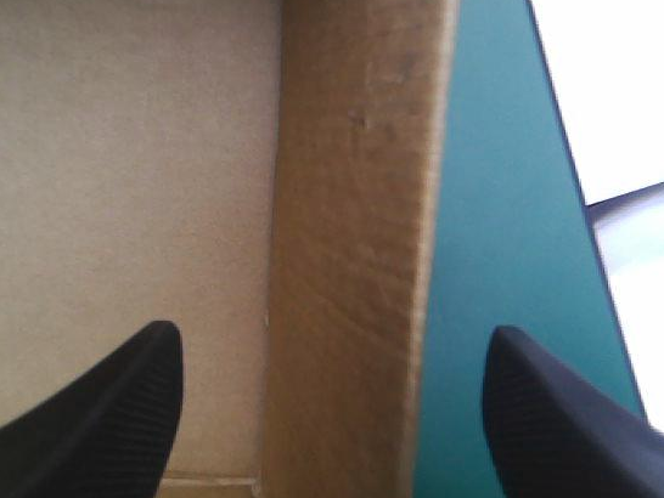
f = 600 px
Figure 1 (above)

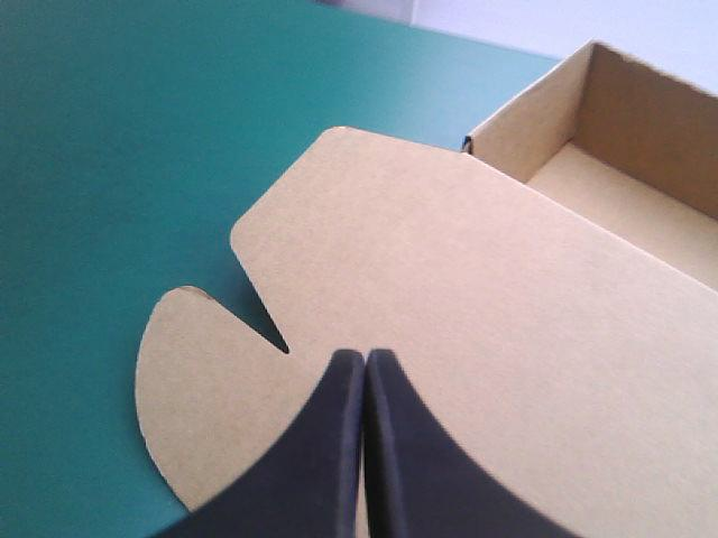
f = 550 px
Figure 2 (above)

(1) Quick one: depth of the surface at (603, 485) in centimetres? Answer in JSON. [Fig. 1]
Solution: {"value_cm": 7.7}
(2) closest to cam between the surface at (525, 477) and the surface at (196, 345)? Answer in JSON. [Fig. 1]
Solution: {"value": "surface at (525, 477)"}
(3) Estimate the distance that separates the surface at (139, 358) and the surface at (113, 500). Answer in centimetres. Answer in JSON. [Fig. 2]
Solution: {"value_cm": 8.5}
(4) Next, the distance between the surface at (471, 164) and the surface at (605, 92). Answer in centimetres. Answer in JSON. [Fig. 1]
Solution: {"value_cm": 5.7}
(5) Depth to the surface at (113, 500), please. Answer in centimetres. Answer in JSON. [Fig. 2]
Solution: {"value_cm": 31.4}
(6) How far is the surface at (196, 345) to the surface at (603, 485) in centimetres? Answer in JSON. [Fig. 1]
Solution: {"value_cm": 16.5}
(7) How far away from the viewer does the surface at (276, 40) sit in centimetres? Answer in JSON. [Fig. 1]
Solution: {"value_cm": 20.1}
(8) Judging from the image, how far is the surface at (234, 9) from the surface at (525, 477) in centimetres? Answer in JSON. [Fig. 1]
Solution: {"value_cm": 16.6}
